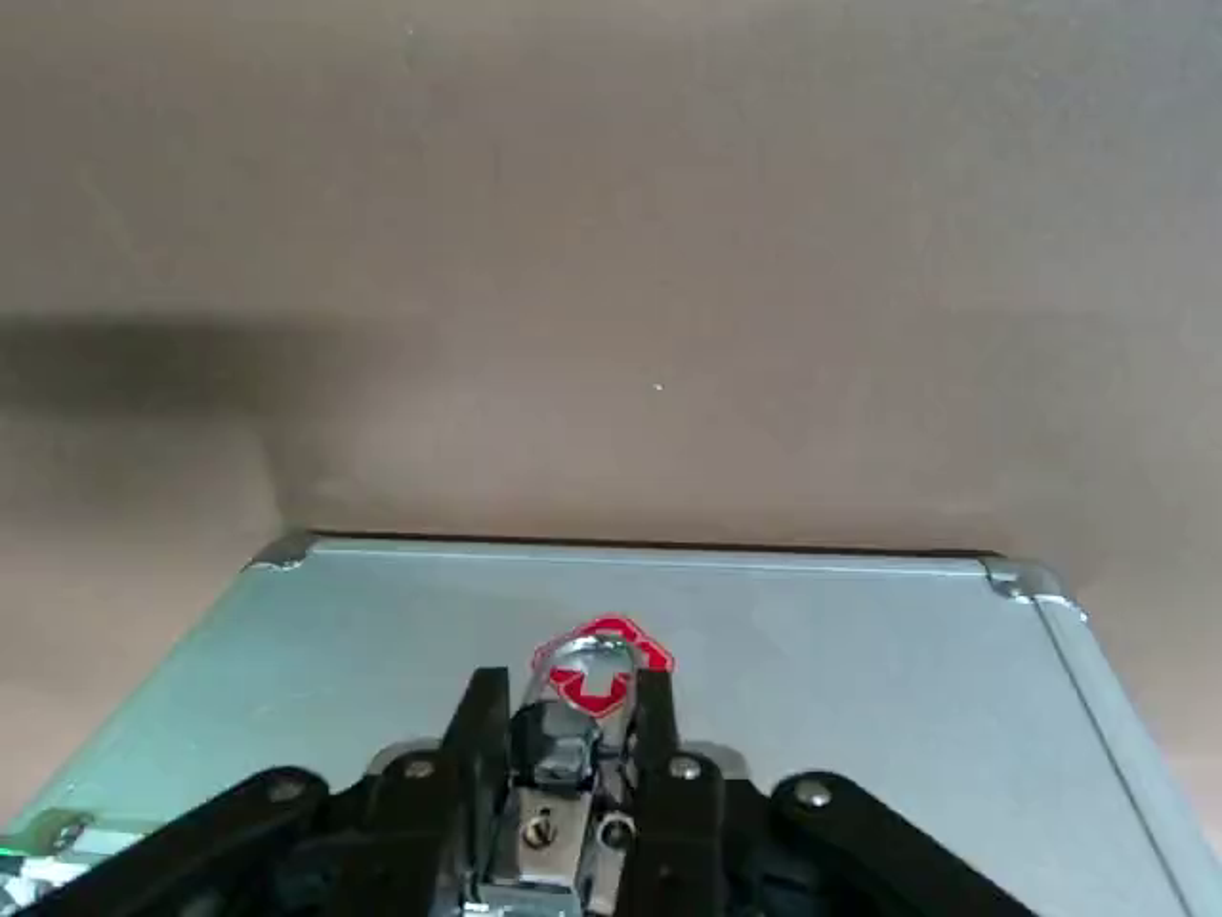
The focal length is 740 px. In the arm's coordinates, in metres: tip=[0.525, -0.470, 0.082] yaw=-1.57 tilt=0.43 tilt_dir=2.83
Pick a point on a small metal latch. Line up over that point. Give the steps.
Small metal latch: pixel (568, 726)
Going straight down, the gripper lands at: (582, 679)
Error right in the picture ≈ 0.002 m
Error up in the picture ≈ 0.009 m (as if seen from straight overhead; perspective puts the point's pixel below the landing spot)
Picture right, in the arm's axes = (cos(yaw), sin(yaw)) = (cos(-1.57), sin(-1.57)) = (0.001, -1.000)
Picture up, in the arm's axes = (-sin(yaw), cos(yaw)) = (1.000, 0.001)
Move = error right · picture right + error up · picture up = 0.002 · (0.001, -1.000) + 0.009 · (1.000, 0.001) = (0.009, -0.002) m
New position = tip + move = (0.525, -0.470) + (0.009, -0.002) = (0.534, -0.472) m
Distance to move = √(0.009² + (-0.002)²) = 0.009 m
Lined up before the move (within 0.02 m)? 0.009 < 0.02, so yes
